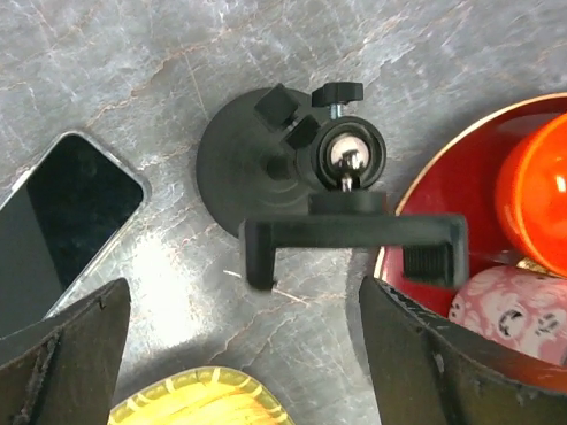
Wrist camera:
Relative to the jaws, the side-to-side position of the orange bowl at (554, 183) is 21.3 cm right.
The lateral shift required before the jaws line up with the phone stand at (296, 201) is 3.4 cm right.
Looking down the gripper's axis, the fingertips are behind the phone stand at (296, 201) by 13.6 cm.
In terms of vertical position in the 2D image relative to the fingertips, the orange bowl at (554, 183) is further up.
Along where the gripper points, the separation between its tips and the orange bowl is 14.2 cm.
